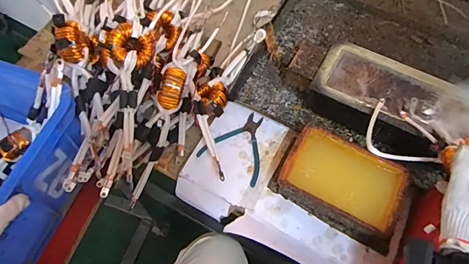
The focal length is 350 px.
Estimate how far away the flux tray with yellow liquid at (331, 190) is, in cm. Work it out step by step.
Edge pixels: (285, 155), (399, 216)
Real size parallel to the image plane: about 23.0 cm
Apparent size = sqrt((399 - 285)^2 + (216 - 155)^2) = 129 px
Depth = focal length * real size / apparent size = 350 * 23.0 / 129 = 62.4 cm
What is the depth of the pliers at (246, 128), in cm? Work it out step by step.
Edge pixels: (198, 150), (256, 183)
Real size parallel to the image plane: about 13.0 cm
Apparent size = sqrt((256 - 198)^2 + (183 - 150)^2) = 67 px
Depth = focal length * real size / apparent size = 350 * 13.0 / 67 = 67.9 cm
